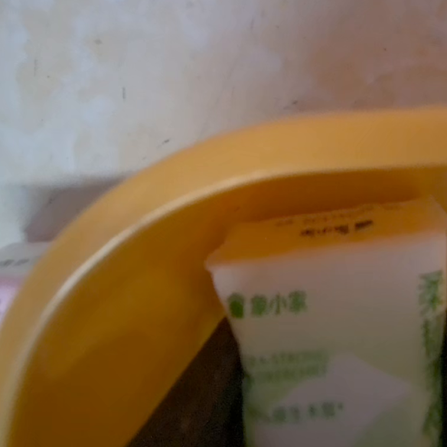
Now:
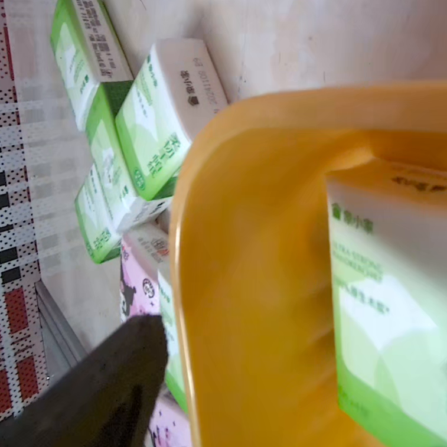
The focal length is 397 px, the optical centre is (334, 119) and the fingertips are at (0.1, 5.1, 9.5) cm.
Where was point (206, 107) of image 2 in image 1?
out of view
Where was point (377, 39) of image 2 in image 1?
[209, 47]
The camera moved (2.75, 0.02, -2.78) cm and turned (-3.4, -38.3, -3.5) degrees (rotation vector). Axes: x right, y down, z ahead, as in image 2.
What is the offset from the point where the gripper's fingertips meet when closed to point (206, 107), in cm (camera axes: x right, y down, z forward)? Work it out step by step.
Same point in image 1: out of view, so can't triangulate
Depth ≈ 18.7 cm
Right of the camera = (x − centre x) × depth ÷ focal length = (206 − 334) × 18.7 ÷ 397 = -6.0 cm
Down from the camera = (y − centre y) × depth ÷ focal length = (107 − 119) × 18.7 ÷ 397 = -0.6 cm
Offset = (right, down, depth) − fingertips = (-6.0, -0.6, 18.7) − (0.1, 5.1, 9.5) = (-6.1, -5.7, 9.2) cm
Between the fingers? no
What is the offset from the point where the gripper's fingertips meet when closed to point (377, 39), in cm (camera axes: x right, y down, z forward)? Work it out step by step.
Same point in image 1: (209, 47)
Lens distortion: small
Corrected for the turn = (209, 47) rotated by (3.4, 38.3, 3.5) degrees = (491, 20)
Parallax in x = 491 − 377 = 114 px
Pixels from centre = 491 − 334 = 157 px
Depth = (focal length × move right − pixels from centre × move ahead) ÷ parallax = (397 × 2.75 − 157 × (-2.78)) ÷ 114 = (1091.75 − (-436.46)) ÷ 114 = 1528.21 ÷ 114 = 13.4 cm
Right of the camera ≈ 1.4 cm
Down from the camera ≈ -2.5 cm
Offset = (right, down, depth) − fingertips = (1.4, -2.5, 13.4) − (0.1, 5.1, 9.5) = (1.3, -7.6, 3.9) cm
Between the fingers? no
